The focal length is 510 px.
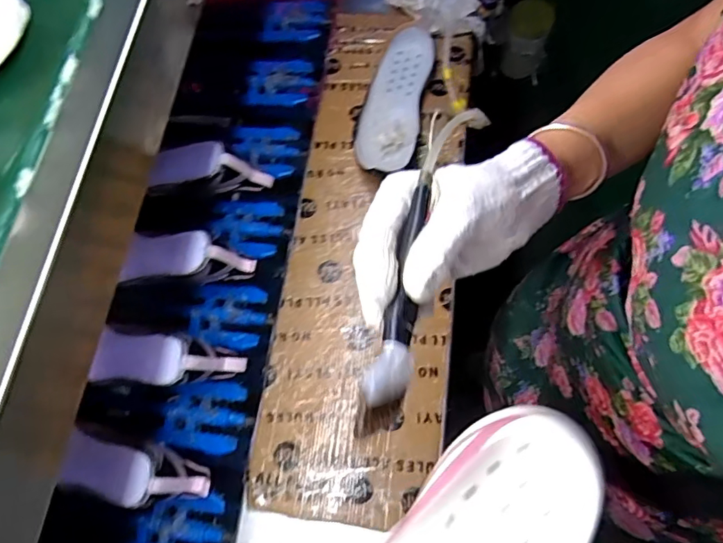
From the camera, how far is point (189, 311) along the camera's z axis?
73.4cm

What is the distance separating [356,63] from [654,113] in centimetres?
52.4

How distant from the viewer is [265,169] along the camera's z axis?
0.805 metres

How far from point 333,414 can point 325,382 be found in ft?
0.135

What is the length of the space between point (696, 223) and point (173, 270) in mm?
593

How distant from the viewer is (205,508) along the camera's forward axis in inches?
25.12

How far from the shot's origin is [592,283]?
430 mm

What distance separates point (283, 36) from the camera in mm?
867

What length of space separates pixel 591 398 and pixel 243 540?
0.415 metres

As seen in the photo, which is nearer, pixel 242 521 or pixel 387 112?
pixel 242 521

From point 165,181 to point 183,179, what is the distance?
0.028 metres

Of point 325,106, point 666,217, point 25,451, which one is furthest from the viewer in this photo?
point 325,106

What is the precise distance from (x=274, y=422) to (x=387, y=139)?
407 millimetres

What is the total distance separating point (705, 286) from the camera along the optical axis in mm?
244

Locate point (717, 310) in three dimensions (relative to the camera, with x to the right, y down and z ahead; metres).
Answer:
(0.159, 0.017, 0.237)

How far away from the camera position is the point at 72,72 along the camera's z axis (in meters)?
0.387

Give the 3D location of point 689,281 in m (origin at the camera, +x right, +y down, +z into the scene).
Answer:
(0.159, 0.005, 0.255)

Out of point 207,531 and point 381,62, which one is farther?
point 381,62

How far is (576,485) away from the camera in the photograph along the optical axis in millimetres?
281

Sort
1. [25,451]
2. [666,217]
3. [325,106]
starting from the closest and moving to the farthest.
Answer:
[666,217] < [25,451] < [325,106]

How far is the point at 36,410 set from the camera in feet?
2.072

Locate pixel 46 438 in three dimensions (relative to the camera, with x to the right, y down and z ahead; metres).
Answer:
(-0.384, 0.203, 0.620)

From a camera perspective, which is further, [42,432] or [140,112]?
[140,112]
